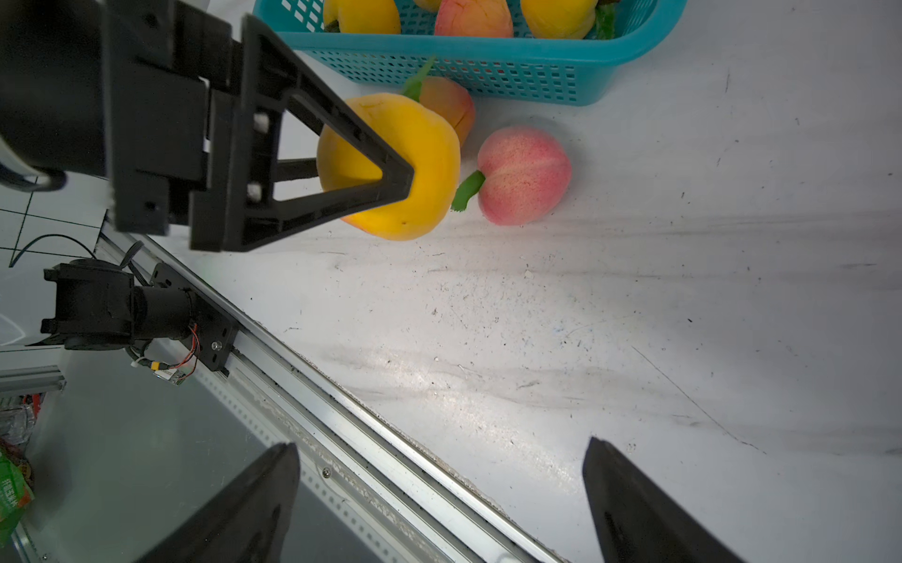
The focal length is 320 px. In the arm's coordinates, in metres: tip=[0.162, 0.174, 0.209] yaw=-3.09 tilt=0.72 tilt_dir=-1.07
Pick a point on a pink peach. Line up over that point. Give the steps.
Pink peach: pixel (521, 161)
Spot straight below the gripper: (521, 381)
Offset right in the image ≈ 0.014 m
Offset up in the image ≈ 0.153 m
Image right, in the arm's axes = (cos(yaw), sin(yaw)) = (cos(-3.09), sin(-3.09)) = (-0.999, -0.052)
Image up, in the arm's axes = (-sin(yaw), cos(yaw)) = (0.052, -0.999)
Move = offset right * image right + offset up * image up = 0.014 * (-0.999, -0.052) + 0.153 * (0.052, -0.999) = (-0.006, -0.154) m
Goal = tip + move = (0.162, 0.174) + (-0.006, -0.154) = (0.156, 0.020) m
Distance to move = sqrt((-0.006)^2 + (-0.154)^2) = 0.154 m
Lined up before moving (within 0.02 m)? 0.154 >= 0.02, so no
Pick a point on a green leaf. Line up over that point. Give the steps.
Green leaf: pixel (471, 184)
Spot straight below the gripper: (521, 381)
Offset right in the image ≈ -0.025 m
Offset up in the image ≈ 0.143 m
Image right, in the arm's axes = (cos(yaw), sin(yaw)) = (cos(-3.09), sin(-3.09)) = (-0.999, -0.052)
Image up, in the arm's axes = (-sin(yaw), cos(yaw)) = (0.052, -0.999)
Move = offset right * image right + offset up * image up = -0.025 * (-0.999, -0.052) + 0.143 * (0.052, -0.999) = (0.032, -0.142) m
Goal = tip + move = (0.162, 0.174) + (0.032, -0.142) = (0.194, 0.032) m
Distance to move = sqrt(0.032^2 + (-0.142)^2) = 0.146 m
Lined up before moving (within 0.02 m)? 0.146 >= 0.02, so no
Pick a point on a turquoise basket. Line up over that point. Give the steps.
Turquoise basket: pixel (480, 57)
Spot straight below the gripper: (521, 381)
Offset right in the image ≈ -0.004 m
Offset up in the image ≈ 0.205 m
Image right, in the arm's axes = (cos(yaw), sin(yaw)) = (cos(-3.09), sin(-3.09)) = (-0.999, -0.052)
Image up, in the arm's axes = (-sin(yaw), cos(yaw)) = (0.052, -0.999)
Move = offset right * image right + offset up * image up = -0.004 * (-0.999, -0.052) + 0.205 * (0.052, -0.999) = (0.015, -0.205) m
Goal = tip + move = (0.162, 0.174) + (0.015, -0.205) = (0.177, -0.031) m
Distance to move = sqrt(0.015^2 + (-0.205)^2) = 0.206 m
Lined up before moving (within 0.02 m)? 0.206 >= 0.02, so no
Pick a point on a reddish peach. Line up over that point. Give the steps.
Reddish peach: pixel (468, 18)
Spot straight below the gripper: (521, 381)
Offset right in the image ≈ -0.022 m
Offset up in the image ≈ 0.272 m
Image right, in the arm's axes = (cos(yaw), sin(yaw)) = (cos(-3.09), sin(-3.09)) = (-0.999, -0.052)
Image up, in the arm's axes = (-sin(yaw), cos(yaw)) = (0.052, -0.999)
Move = offset right * image right + offset up * image up = -0.022 * (-0.999, -0.052) + 0.272 * (0.052, -0.999) = (0.036, -0.271) m
Goal = tip + move = (0.162, 0.174) + (0.036, -0.271) = (0.198, -0.097) m
Distance to move = sqrt(0.036^2 + (-0.271)^2) = 0.273 m
Lined up before moving (within 0.02 m)? 0.273 >= 0.02, so no
